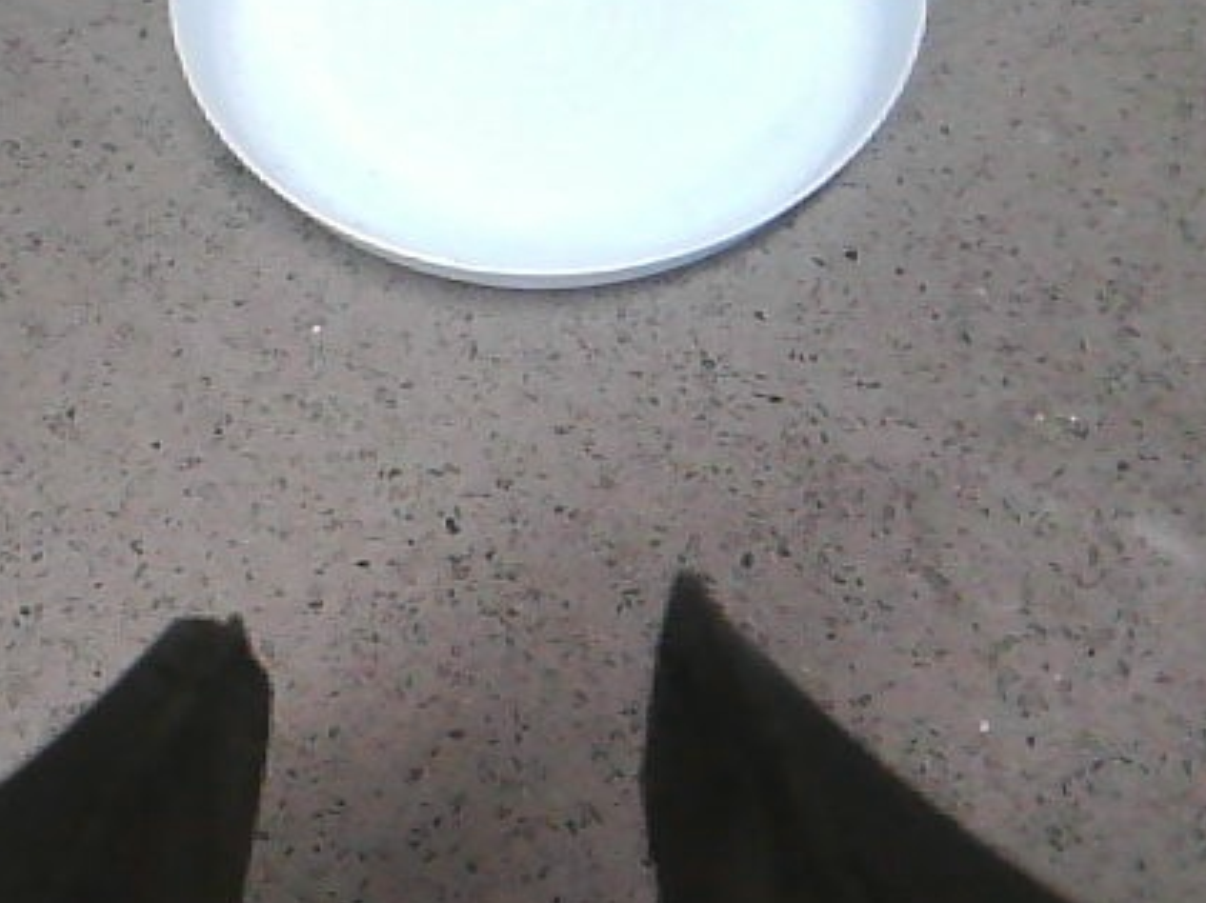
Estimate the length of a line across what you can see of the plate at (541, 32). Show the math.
True size ≈ 17.8 cm
Edge pixels: (175, 31), (921, 31)
Size in pixels = 921 - 175 = 746 px
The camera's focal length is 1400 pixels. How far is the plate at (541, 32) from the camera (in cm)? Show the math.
Distance = focal length · true size / size in pixels = 1400 · 17.8 / 746 = 33.4 cm
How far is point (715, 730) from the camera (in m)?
0.11
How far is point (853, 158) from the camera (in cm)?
31.7
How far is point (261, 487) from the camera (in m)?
0.30
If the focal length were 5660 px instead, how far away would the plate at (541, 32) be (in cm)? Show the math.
Distance = focal length · true size / size in pixels = 5660 · 17.8 / 746 = 135.1 cm
